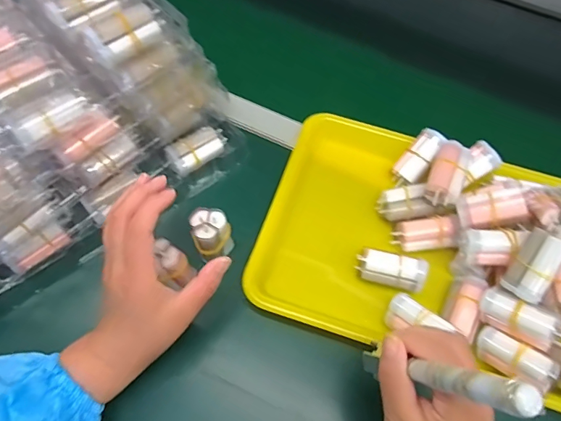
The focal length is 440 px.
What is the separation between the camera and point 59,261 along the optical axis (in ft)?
1.474

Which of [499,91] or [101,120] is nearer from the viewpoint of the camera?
[101,120]

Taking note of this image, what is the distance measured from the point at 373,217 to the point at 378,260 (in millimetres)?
68

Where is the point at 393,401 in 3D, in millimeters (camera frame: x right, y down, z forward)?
(79, 133, 305)

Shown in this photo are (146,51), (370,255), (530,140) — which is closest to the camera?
(146,51)

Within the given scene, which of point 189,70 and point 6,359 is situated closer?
point 6,359

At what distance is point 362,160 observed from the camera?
20.34 inches

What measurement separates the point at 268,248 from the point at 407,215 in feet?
0.503

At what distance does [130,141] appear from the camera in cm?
46.1

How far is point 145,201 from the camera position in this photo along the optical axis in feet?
1.135

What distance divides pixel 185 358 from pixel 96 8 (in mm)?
353

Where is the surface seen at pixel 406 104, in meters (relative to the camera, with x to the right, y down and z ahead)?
(0.476, -0.400, 1.650)

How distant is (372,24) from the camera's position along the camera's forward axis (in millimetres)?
1595

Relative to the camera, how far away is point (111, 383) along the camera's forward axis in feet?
1.178

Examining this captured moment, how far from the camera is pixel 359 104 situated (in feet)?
5.728

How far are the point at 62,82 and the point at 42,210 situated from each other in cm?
12.5

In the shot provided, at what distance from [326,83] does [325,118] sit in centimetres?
132.1

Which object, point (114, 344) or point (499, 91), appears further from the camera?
point (499, 91)

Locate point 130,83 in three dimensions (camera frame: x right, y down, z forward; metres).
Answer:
(-0.137, -0.116, 0.400)

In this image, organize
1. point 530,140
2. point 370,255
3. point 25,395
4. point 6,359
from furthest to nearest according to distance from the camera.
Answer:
1. point 530,140
2. point 370,255
3. point 6,359
4. point 25,395

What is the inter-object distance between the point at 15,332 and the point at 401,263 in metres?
0.401

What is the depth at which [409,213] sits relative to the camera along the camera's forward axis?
1.532 feet

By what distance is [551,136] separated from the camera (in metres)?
1.377
